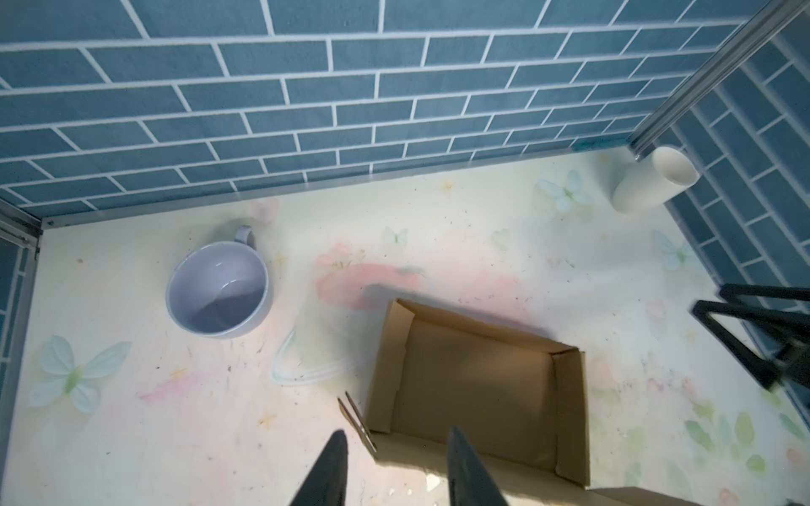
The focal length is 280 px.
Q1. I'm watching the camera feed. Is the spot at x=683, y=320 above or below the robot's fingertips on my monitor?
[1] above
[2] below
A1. 1

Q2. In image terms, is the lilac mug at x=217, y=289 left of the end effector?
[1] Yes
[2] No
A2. 1

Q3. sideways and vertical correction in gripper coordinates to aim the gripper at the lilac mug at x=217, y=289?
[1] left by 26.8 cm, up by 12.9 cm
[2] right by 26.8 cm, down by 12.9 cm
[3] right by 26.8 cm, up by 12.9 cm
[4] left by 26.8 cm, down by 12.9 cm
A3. 4

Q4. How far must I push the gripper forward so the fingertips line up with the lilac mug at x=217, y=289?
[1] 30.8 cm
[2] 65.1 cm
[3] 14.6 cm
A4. 1

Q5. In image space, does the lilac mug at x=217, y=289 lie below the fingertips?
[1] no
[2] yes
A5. 1

